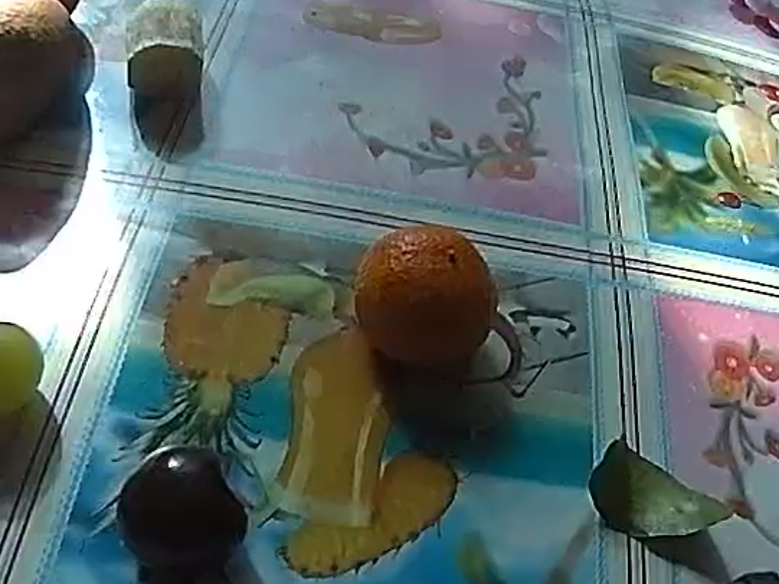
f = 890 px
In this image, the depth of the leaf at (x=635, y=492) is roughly 214 mm.
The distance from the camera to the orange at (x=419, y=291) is 214 mm.
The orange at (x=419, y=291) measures 35 mm across.
